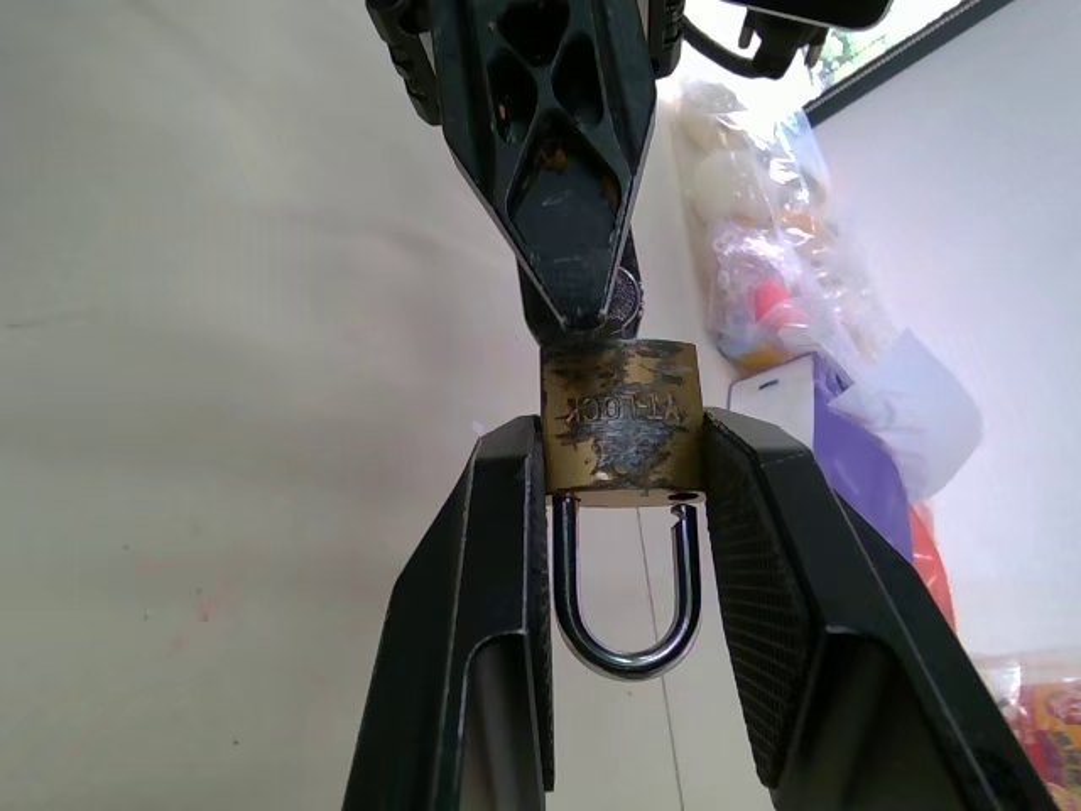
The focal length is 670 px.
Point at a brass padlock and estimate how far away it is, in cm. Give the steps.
Pixel: (620, 401)
Edges: (543, 423), (701, 423)
Size in the image = 701 - 543 = 158 px
True size ≈ 2.3 cm
Distance from the camera = focal length · true size / size in the image = 670 · 2.3 / 158 = 9.8 cm
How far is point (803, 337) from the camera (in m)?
0.42
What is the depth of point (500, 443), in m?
0.09
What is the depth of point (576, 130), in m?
0.09
